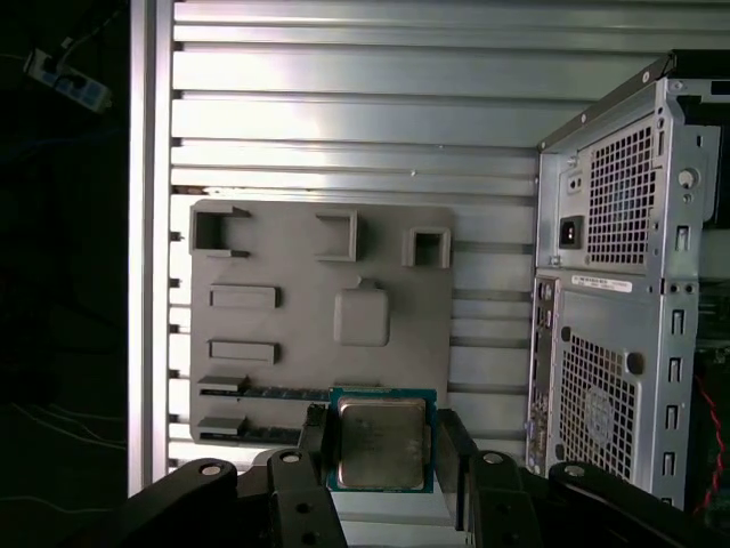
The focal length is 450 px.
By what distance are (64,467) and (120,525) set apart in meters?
1.548

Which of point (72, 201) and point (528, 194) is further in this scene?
point (72, 201)

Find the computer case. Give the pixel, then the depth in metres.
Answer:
[616, 341], 0.239 metres

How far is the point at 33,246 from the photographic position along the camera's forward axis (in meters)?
1.239

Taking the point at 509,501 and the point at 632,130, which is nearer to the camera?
the point at 509,501

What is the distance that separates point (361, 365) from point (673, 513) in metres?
0.297

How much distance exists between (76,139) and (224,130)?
1.094 m

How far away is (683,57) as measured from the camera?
19.6 cm

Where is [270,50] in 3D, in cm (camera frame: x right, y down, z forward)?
(-7.6, -19.3, 37.4)

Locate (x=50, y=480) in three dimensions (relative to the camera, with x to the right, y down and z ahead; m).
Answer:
(-0.910, 0.575, 1.302)

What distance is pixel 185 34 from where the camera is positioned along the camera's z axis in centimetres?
37.6

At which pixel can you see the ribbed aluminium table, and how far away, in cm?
(342, 113), 37.4 cm

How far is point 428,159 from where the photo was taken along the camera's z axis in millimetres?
373

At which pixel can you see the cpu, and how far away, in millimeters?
(381,444), 154 millimeters

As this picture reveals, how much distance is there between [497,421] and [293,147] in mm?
288

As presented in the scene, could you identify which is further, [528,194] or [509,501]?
[528,194]

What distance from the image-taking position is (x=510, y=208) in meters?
0.372

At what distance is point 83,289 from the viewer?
1.246m

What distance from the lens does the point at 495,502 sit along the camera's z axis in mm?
91

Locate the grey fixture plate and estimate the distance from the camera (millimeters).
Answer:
(285, 341), 380 millimeters

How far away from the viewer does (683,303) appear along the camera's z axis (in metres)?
0.202
